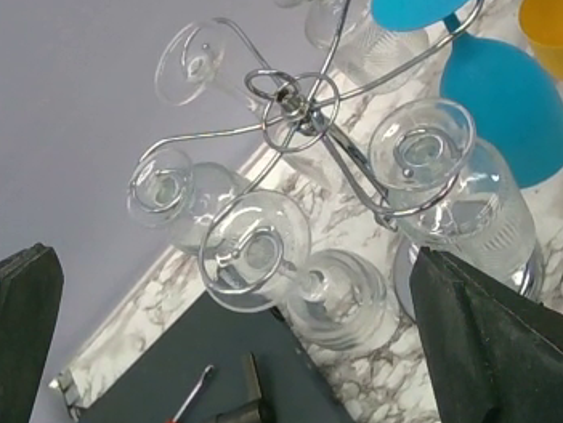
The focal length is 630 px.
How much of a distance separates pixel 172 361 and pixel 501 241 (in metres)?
0.490

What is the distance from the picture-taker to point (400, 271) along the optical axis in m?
0.677

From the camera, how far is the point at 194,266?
0.849m

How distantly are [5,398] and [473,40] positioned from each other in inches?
14.38

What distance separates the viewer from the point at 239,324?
2.328ft

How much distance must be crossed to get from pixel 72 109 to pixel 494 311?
26.65 inches

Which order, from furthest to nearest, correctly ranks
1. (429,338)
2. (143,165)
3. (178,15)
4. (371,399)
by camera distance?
(178,15) → (371,399) → (143,165) → (429,338)

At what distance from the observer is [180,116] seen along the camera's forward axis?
2.587 ft

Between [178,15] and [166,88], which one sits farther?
[178,15]

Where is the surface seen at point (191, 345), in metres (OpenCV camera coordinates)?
(-0.105, 0.155, 0.735)

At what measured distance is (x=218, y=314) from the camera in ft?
2.397

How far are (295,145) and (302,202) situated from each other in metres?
0.398

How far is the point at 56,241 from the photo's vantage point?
79.8cm

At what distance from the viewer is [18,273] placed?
12.2 centimetres

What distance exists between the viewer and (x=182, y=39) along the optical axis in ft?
1.540

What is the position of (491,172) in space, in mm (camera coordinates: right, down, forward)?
(112, -21, 338)

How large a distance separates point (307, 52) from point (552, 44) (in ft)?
1.197

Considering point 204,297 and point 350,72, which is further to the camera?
point 204,297

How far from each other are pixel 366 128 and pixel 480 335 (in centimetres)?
69.2

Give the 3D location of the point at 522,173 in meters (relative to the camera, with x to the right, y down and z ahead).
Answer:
(0.166, -0.026, 0.439)

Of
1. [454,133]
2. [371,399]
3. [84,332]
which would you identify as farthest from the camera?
[84,332]

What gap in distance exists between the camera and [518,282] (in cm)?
59.2

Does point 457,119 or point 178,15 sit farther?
point 178,15
